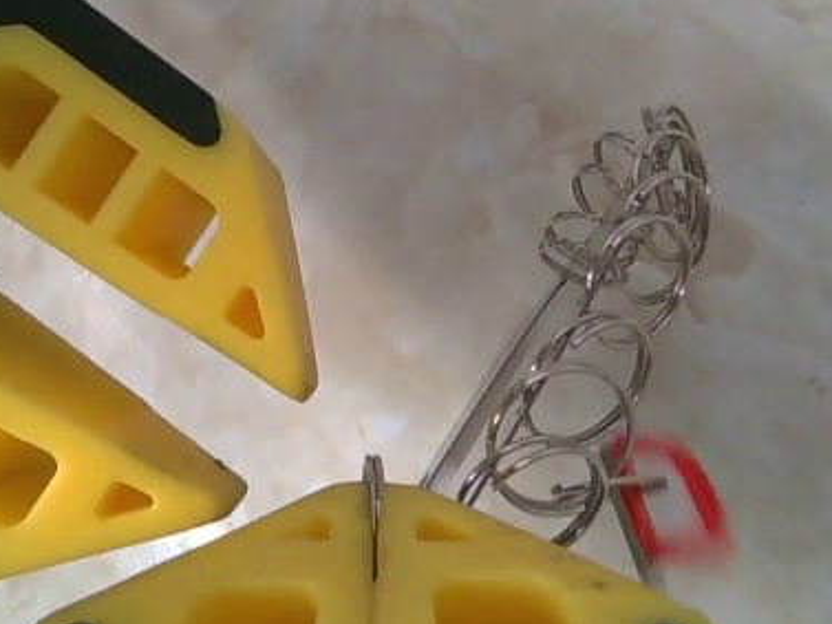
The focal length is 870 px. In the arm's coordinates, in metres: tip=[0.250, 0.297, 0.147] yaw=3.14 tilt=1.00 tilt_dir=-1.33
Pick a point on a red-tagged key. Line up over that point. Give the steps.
Red-tagged key: at (669, 497)
Spot straight below the gripper: (578, 610)
Gap right in the picture ~ 0.025 m
Gap up in the picture ~ 0.024 m
Picture right, in the arm's axes = (cos(yaw), sin(yaw)) = (cos(3.14), sin(3.14)) = (-1.000, 0.002)
Picture up, in the arm's axes = (-sin(yaw), cos(yaw)) = (-0.002, -1.000)
Move = gap right * picture right + gap up * picture up = 0.025 * (-1.000, 0.002) + 0.024 * (-0.002, -1.000) = (-0.025, -0.024) m
Goal = tip + move = (0.250, 0.297) + (-0.025, -0.024) = (0.225, 0.273) m
Length of the move = sqrt((-0.025)**2 + (-0.024)**2) = 0.035 m
Lined up to begin with (within 0.02 m)? 0.035 >= 0.02, so no
